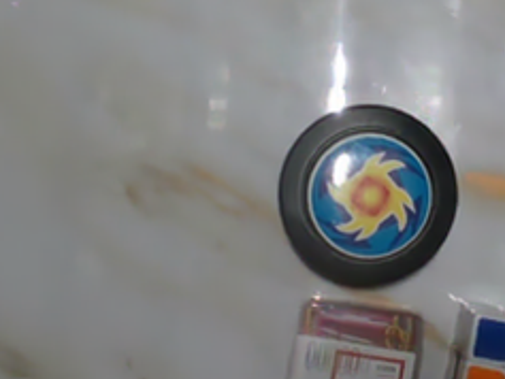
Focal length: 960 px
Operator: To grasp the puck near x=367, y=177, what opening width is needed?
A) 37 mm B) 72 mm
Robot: B
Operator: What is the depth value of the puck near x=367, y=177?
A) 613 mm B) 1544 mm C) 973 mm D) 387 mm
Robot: D
